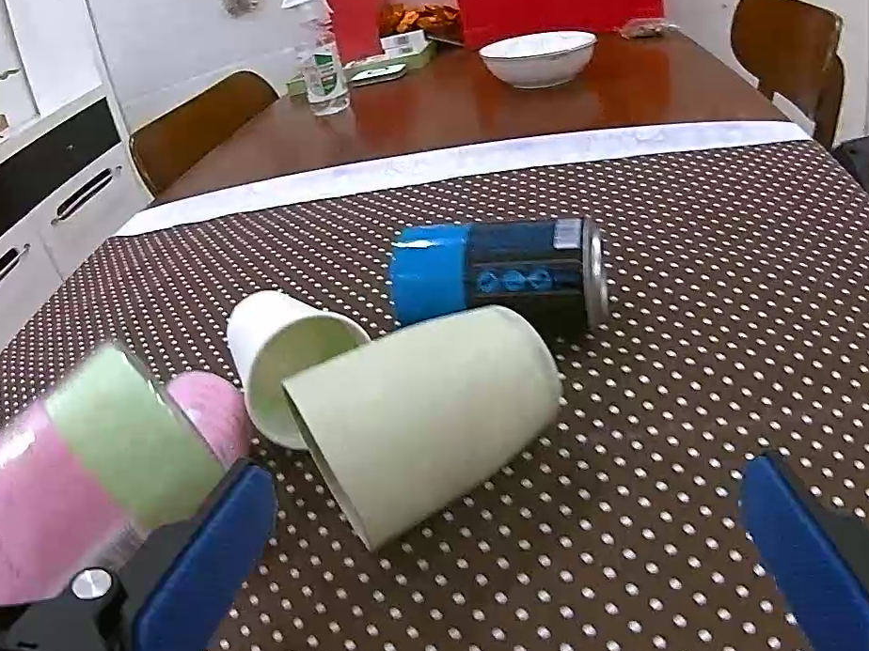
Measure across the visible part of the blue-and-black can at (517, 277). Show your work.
Real size: about 11.4 cm
Endpoints: (390, 285), (604, 273)
Apparent size = sqrt((604 - 390)^2 + (285 - 273)^2) = 214 px
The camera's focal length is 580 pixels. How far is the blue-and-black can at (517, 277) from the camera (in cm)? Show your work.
Distance = focal length * real size / apparent size = 580 * 11.4 / 214 = 30.9 cm
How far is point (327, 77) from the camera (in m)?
0.836
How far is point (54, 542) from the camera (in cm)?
11.5
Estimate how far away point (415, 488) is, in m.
0.207
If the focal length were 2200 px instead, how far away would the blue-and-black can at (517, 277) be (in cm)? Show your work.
Distance = focal length * real size / apparent size = 2200 * 11.4 / 214 = 117.2 cm
